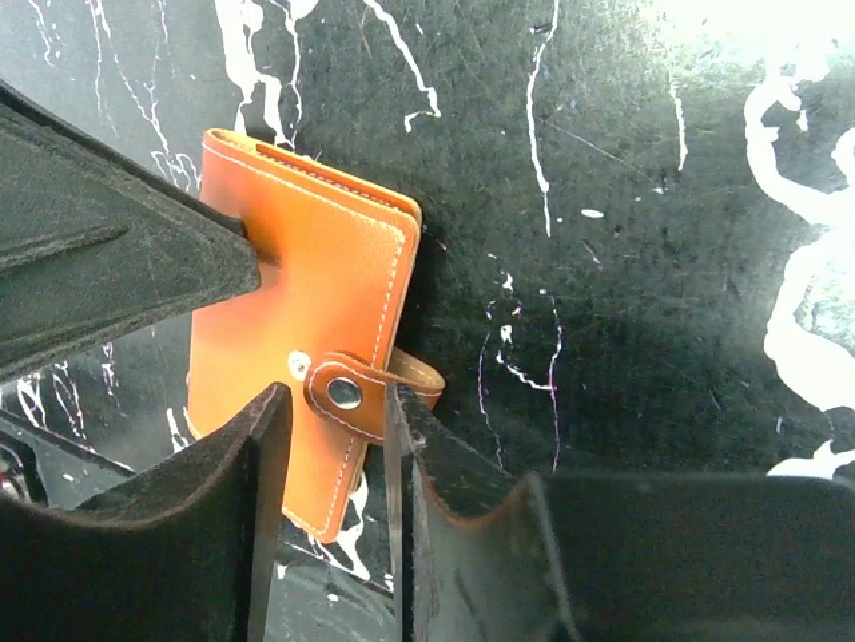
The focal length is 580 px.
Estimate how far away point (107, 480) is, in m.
0.312
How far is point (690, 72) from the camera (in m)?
0.109
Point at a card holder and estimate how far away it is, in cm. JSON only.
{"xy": [302, 333], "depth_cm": 16.3}
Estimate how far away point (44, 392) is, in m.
0.316
